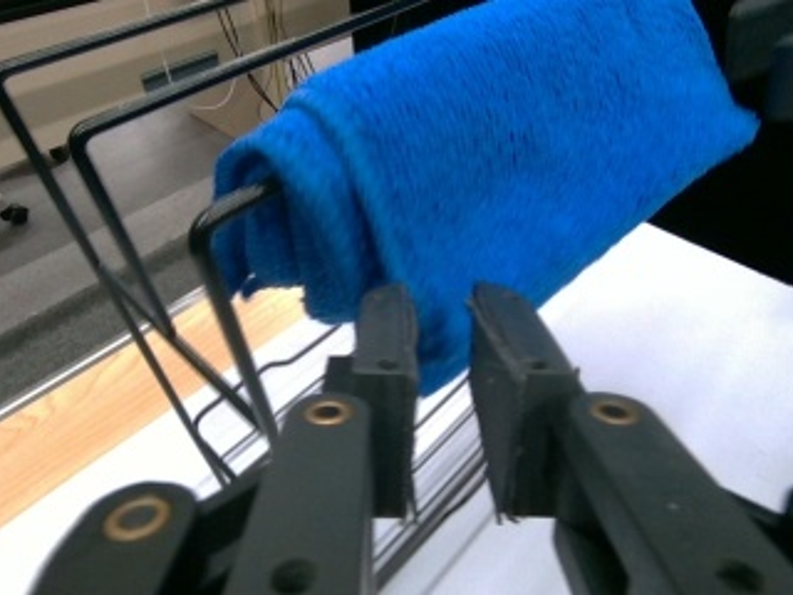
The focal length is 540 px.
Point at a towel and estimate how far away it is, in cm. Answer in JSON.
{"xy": [477, 152], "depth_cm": 12.6}
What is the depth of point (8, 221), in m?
1.516
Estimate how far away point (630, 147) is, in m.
0.146
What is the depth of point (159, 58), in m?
1.273
